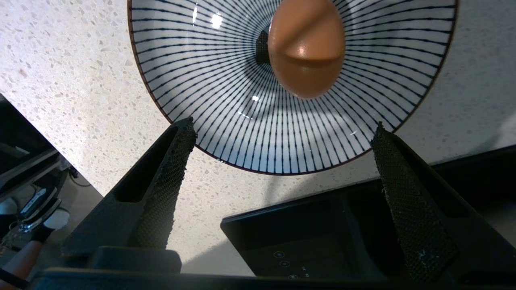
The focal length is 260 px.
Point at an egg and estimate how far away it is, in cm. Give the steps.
Pixel: (306, 48)
Edges: (268, 49), (344, 49)
Span in pixels = 344 - 268 = 76 px
Actual span ≈ 4.1 cm
Distance from the camera = focal length * actual span / span in pixels = 260 * 4.1 / 76 = 14.0 cm
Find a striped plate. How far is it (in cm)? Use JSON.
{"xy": [194, 72], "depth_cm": 18.2}
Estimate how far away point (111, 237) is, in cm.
6.5
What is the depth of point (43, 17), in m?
0.176
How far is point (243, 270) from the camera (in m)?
0.331
